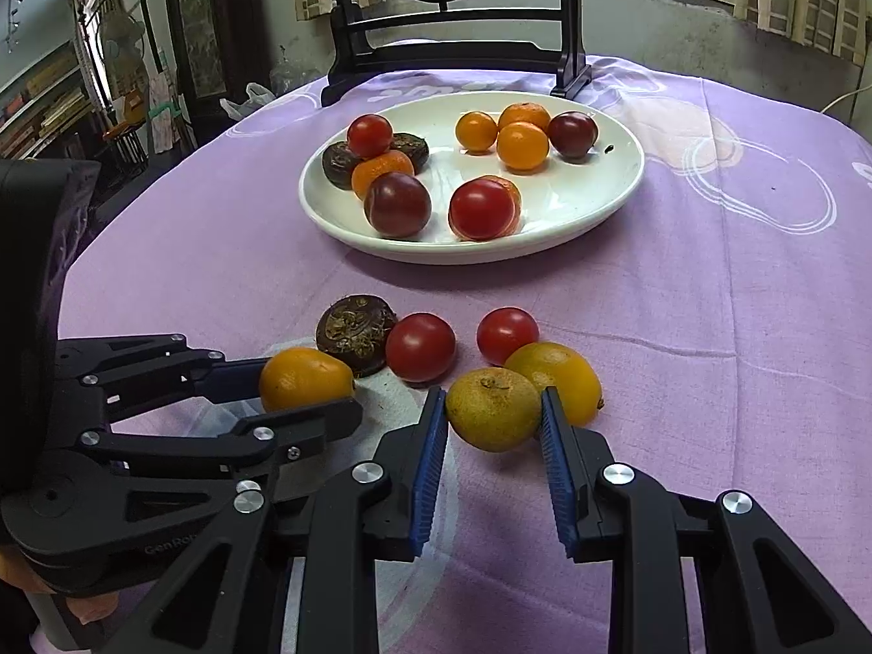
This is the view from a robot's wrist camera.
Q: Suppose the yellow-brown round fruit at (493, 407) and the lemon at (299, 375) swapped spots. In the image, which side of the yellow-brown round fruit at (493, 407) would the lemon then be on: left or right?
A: right
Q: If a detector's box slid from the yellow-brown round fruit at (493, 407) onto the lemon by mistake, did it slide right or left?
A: left
